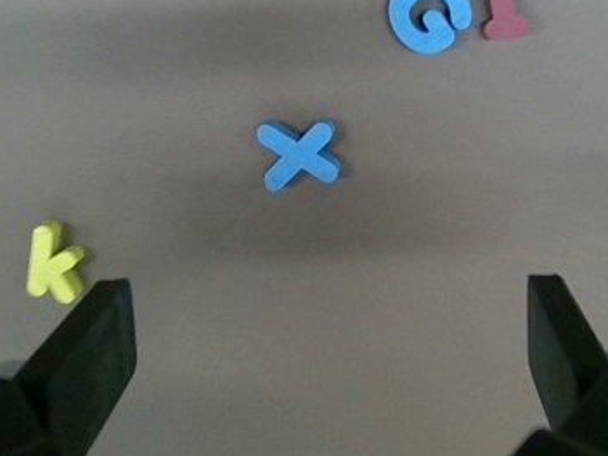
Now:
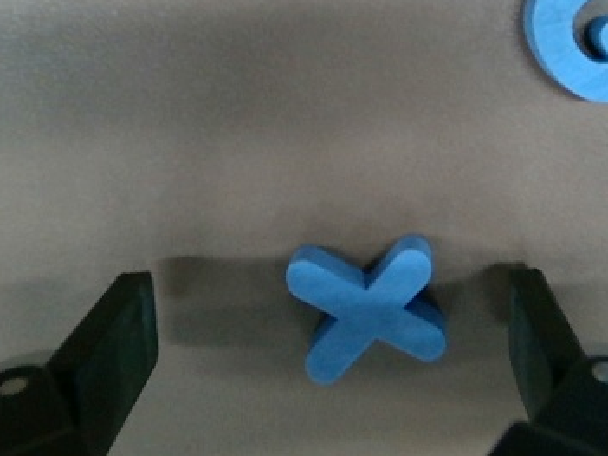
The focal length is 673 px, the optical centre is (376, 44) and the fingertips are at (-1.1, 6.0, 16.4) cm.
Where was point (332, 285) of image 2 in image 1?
[280, 139]
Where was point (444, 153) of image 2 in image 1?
[343, 75]
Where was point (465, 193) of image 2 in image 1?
[353, 97]
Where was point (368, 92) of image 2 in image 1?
[305, 42]
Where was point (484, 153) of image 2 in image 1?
[364, 76]
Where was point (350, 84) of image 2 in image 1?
[296, 37]
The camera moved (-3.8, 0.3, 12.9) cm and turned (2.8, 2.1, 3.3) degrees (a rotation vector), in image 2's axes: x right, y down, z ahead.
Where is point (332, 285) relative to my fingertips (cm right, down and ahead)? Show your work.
Same point in image 1: (280, 139)
Lens distortion: small
Without the rotation = (280, 139) rotated by (-2.8, -2.1, -3.3) degrees = (260, 180)
Parallax in y = 180 − 285 = -105 px
Pixels from centre = 180 − 44 = 136 px
Depth = (focal length × move down − pixels from centre × move ahead) / parallax = (673 × 0.3 − 136 × 12.9) / (-105) = (201.9 − 1754.4) / (-105) = -1552.5 / (-105) = 14.8 cm
Right of the camera = (x − centre x) × depth / focal length = (332 − 376) × 14.8 / 673 = -1.0 cm
Down from the camera = (y − centre y) × depth / focal length = (285 − 44) × 14.8 / 673 = 5.3 cm
From the fingertips = (right, down, depth) − fingertips = (-1.0, 5.3, 14.8) − (-1.1, 6.0, 16.4) = (0.1, -0.7, -1.6) cm
Between the fingers? yes
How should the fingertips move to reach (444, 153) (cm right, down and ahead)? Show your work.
Same point in image 1: (343, 75)
Lens distortion: small
Without the rotation = (343, 75) rotated by (-2.8, -2.1, -3.3) degrees = (321, 111)
Parallax in x = 321 − 444 = -123 px
Pixels from centre = 321 − 376 = -55 px
Depth = (focal length × move right − pixels from centre × move ahead) / parallax = (673 × (-3.8) − (-55) × 12.9) / (-123) = (-2557.4 − (-709.5)) / (-123) = -1847.9 / (-123) = 15.0 cm
Right of the camera = (x − centre x) × depth / focal length = (444 − 376) × 15.0 / 673 = 1.5 cm
Down from the camera = (y − centre y) × depth / focal length = (153 − 44) × 15.0 / 673 = 2.4 cm
From the fingertips = (right, down, depth) − fingertips = (1.5, 2.4, 15.0) − (-1.1, 6.0, 16.4) = (2.6, -3.6, -1.4) cm
Between the fingers? no
